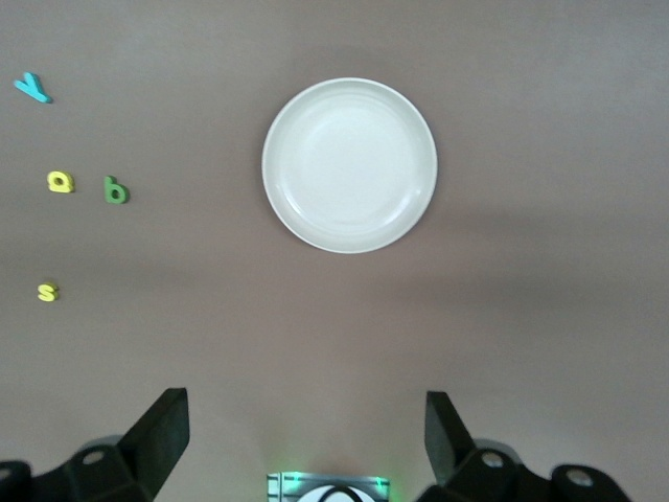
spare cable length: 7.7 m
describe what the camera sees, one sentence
A white round plate and four colorful letters, y, a, b and s, sit on a plain grayish-brown surface, with black gripper fingers and part of a green-lit device at the bottom edge.
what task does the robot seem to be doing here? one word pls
Unclear
What's nearer the camera in this picture, the point at 63,475 or the point at 529,80?
point at 63,475
Measure the straight-line distance from the beige plate located at 349,164 to the point at 629,433. (Unit: millimeters) A rough figure will do. Leave out the unit.
564
How much more distant from the viewpoint is the point at 629,433 than the beige plate located at 349,164? (Unit: millimeters) A rough figure will do. Leave out the unit.
110
What's the depth to the point at 254,478? (Unit: millimeters) A rough figure will do. Leave out the unit.
637
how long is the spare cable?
7.7 m
